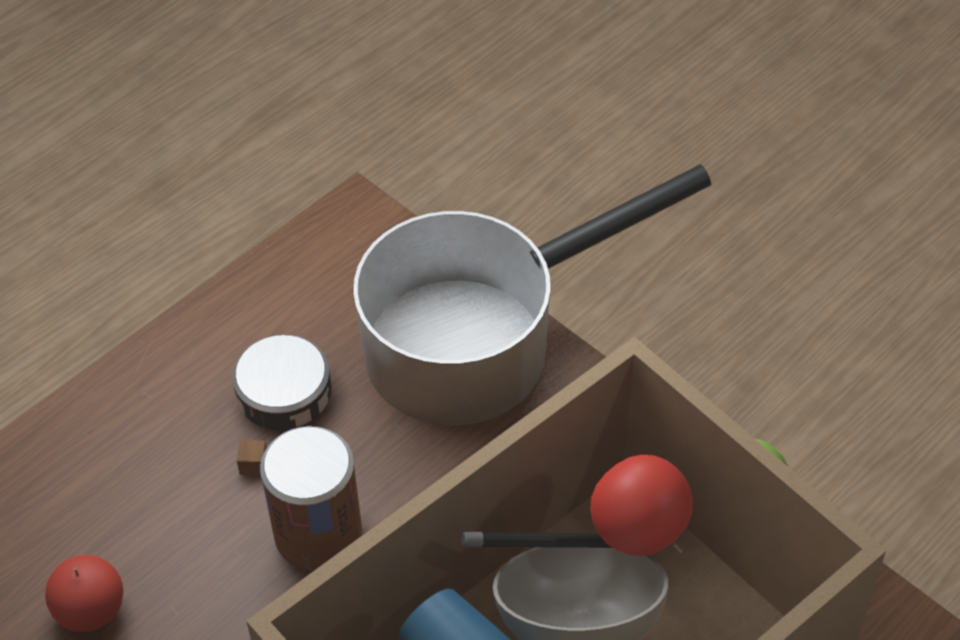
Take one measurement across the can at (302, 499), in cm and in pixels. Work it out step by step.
True span ≈ 7.1 cm
Opposite edges: (268, 506), (356, 489)
Apparent span = √((356 - 268)² + (506 - 489)²) = 90 px
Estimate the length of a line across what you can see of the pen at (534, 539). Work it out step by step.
True span ≈ 11.2 cm
Opposite edges: (462, 539), (603, 540)
Apparent span = √((603 - 462)² + (540 - 539)²) = 141 px
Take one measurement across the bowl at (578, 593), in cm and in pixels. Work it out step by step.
True span ≈ 12.8 cm
Opposite edges: (494, 593), (666, 593)
Apparent span = 666 - 494 = 172 px
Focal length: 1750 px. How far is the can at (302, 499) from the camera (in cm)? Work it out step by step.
Distance from the camera = focal length × true span / apparent span = 1750 × 7.1 / 90 = 138.1 cm
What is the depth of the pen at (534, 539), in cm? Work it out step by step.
Distance from the camera = focal length × true span / apparent span = 1750 × 11.2 / 141 = 139.0 cm
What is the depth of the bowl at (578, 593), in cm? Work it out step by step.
Distance from the camera = focal length × true span / apparent span = 1750 × 12.8 / 172 = 130.2 cm
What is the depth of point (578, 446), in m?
1.411
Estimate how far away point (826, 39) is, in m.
2.761
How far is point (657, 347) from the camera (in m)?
2.390
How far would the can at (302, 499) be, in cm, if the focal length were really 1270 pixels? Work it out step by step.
Distance from the camera = focal length × true span / apparent span = 1270 × 7.1 / 90 = 100.2 cm
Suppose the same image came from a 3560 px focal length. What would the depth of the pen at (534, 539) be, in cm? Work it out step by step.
Distance from the camera = focal length × true span / apparent span = 3560 × 11.2 / 141 = 282.8 cm
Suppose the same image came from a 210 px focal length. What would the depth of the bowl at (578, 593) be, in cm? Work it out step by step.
Distance from the camera = focal length × true span / apparent span = 210 × 12.8 / 172 = 15.6 cm
